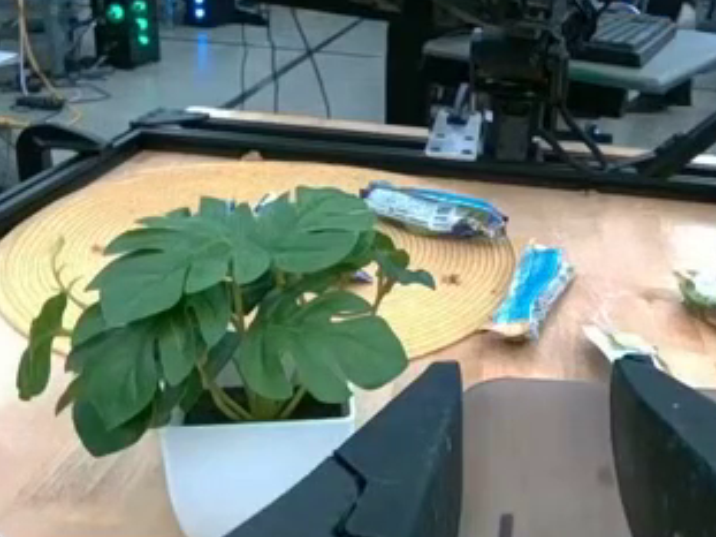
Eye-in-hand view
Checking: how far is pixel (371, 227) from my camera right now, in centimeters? Roughly 25.5 centimeters.
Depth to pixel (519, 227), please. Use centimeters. Roughly 60.5 centimeters.
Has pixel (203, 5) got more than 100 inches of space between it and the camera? Yes.
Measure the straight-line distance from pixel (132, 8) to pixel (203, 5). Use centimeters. Roughly 76.9 centimeters.
